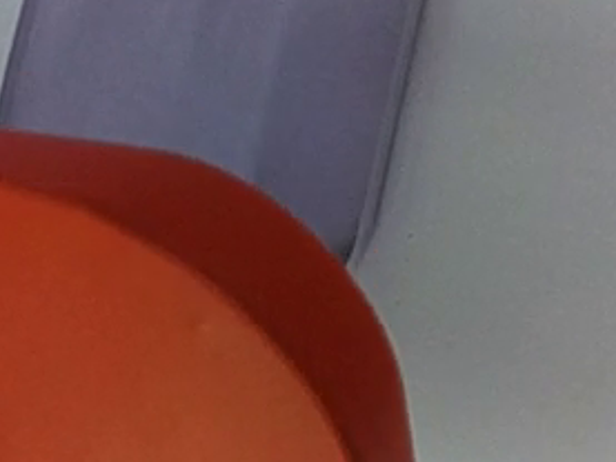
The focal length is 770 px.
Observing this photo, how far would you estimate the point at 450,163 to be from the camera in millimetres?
320

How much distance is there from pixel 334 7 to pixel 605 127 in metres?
0.146

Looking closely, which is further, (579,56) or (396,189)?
(396,189)

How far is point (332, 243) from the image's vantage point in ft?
1.142

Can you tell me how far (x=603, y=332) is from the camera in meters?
0.276

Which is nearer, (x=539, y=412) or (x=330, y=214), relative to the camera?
(x=539, y=412)

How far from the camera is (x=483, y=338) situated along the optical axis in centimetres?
30.4

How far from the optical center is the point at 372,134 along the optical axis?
1.119 feet

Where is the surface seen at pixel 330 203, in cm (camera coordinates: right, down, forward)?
(1.0, -1.3, 35.0)

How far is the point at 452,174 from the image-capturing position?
31.9 cm

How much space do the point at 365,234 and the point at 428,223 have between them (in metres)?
0.029

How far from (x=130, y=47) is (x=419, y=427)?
0.909 ft

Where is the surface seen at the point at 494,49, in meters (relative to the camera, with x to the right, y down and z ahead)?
(0.078, -0.078, 0.314)

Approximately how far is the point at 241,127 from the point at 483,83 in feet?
0.421

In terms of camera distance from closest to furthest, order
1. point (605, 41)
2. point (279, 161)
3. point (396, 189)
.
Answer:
point (605, 41)
point (396, 189)
point (279, 161)

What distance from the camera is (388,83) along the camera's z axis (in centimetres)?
33.9

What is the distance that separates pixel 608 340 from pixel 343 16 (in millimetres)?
193

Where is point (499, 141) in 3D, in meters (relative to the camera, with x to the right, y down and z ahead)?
(0.079, -0.038, 0.309)

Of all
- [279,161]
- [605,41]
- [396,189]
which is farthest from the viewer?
[279,161]

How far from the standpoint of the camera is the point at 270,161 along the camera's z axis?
37.2cm

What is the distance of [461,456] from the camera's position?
0.303 m
